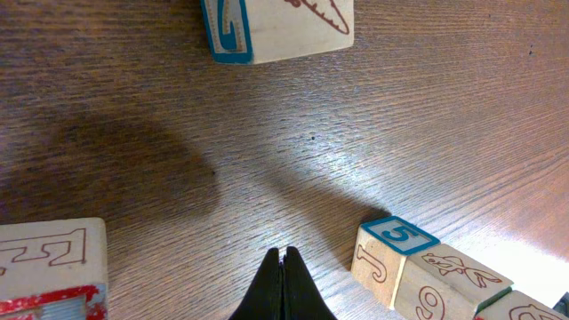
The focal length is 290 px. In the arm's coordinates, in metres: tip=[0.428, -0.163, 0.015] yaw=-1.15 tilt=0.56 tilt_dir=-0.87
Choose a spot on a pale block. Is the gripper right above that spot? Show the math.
Pale block: pixel (449, 285)
Spot straight below the gripper: (251, 228)
Gap right in the image ≈ 0.062 m
Gap up in the image ≈ -0.019 m
Image right, in the arm's axes = (cos(yaw), sin(yaw)) = (cos(-1.15), sin(-1.15)) = (0.408, -0.913)
Image up, in the arm's axes = (-sin(yaw), cos(yaw)) = (0.913, 0.408)
Move = gap right * image right + gap up * image up = 0.062 * (0.408, -0.913) + (-0.019) * (0.913, 0.408) = (0.008, -0.064) m
Target = tip + move = (0.428, -0.163) + (0.008, -0.064) = (0.436, -0.227) m
Distance to move = sqrt(0.008^2 + (-0.064)^2) = 0.064 m
Lined up (within 0.02 m)? 0.064 >= 0.02, so no
